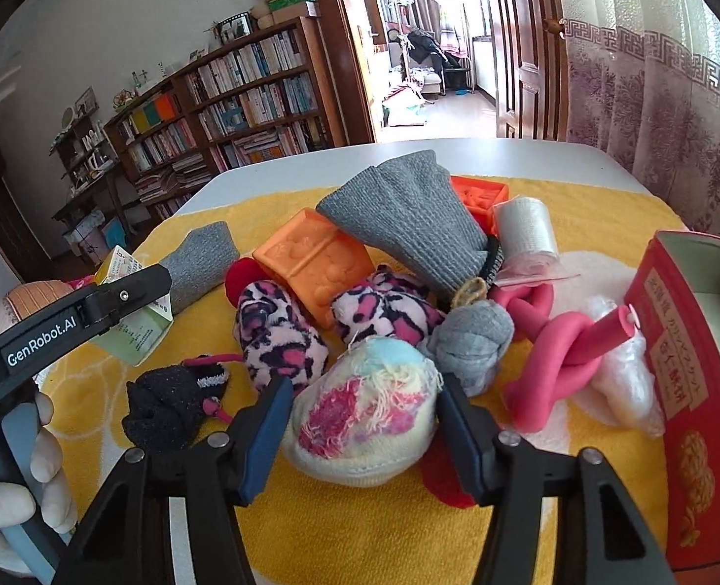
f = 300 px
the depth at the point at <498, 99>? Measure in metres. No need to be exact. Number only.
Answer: 1.25
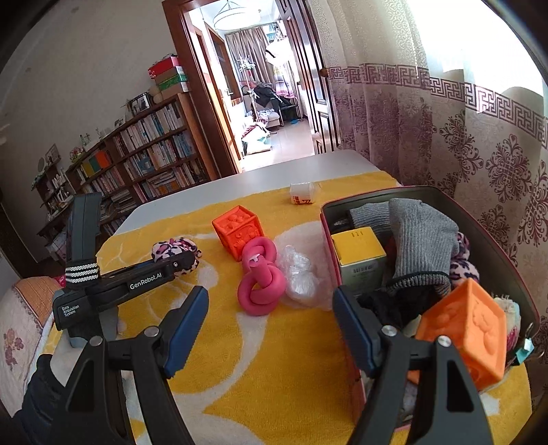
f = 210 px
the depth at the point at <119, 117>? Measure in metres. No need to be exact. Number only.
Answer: 1.32
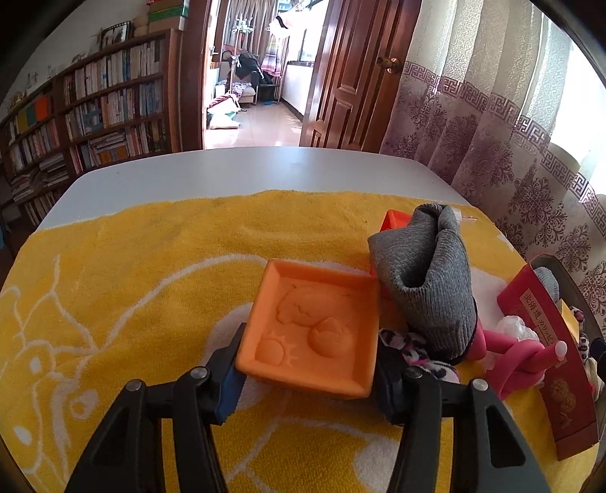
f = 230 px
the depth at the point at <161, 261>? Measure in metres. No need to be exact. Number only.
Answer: 0.17
